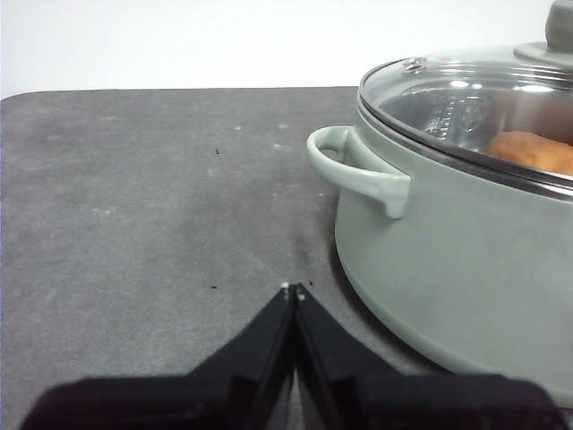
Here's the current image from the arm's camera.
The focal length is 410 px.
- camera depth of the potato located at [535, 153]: 25.9 cm
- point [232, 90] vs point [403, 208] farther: point [232, 90]
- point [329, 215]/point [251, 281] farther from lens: point [329, 215]
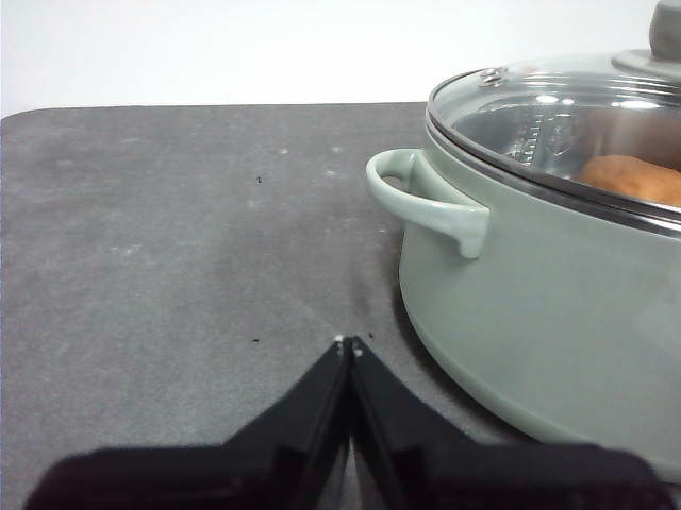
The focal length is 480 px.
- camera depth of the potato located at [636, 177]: 26.1 cm
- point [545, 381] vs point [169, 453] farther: point [545, 381]
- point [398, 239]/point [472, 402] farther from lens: point [398, 239]
